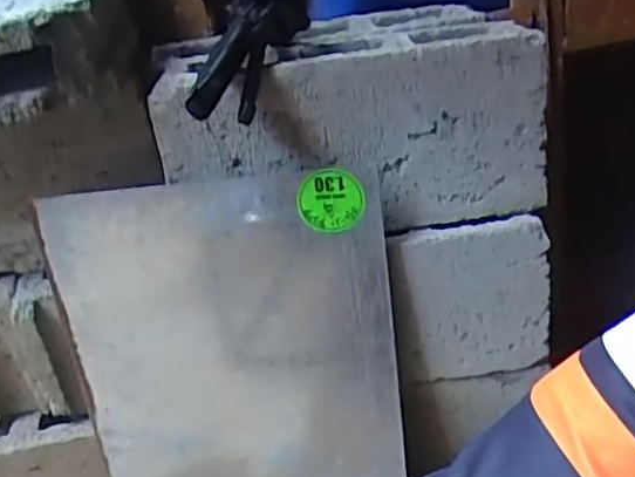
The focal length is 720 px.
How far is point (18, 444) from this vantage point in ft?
2.91

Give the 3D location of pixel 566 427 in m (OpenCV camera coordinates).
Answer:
(0.108, 0.082, 0.309)

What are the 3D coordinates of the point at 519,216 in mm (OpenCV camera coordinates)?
(224, -25, 786)

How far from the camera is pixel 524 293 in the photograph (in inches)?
31.96

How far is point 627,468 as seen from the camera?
0.30 meters

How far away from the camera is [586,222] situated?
112.9 centimetres

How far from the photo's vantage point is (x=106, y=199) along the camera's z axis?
0.73m

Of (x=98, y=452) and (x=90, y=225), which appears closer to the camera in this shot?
(x=90, y=225)

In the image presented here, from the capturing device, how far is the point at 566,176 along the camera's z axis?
1073 mm

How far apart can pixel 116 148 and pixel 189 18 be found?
8.85 inches

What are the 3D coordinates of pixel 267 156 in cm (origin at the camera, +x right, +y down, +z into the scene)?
(-5.1, -8.4, 73.5)

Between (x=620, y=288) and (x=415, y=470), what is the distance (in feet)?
1.63

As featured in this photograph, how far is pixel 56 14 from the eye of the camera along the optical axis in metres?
0.62

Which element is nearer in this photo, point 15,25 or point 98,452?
point 15,25

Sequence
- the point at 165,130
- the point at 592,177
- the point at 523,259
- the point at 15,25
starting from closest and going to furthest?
1. the point at 15,25
2. the point at 165,130
3. the point at 523,259
4. the point at 592,177

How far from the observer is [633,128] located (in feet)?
3.41

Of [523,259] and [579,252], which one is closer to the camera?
[523,259]

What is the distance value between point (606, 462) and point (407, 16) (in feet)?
2.18

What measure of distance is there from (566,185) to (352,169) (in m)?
0.48

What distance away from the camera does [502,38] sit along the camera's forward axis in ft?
2.29

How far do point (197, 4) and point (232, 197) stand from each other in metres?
0.27

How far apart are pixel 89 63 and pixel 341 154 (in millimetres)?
255

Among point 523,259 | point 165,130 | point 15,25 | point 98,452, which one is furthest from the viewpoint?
point 98,452
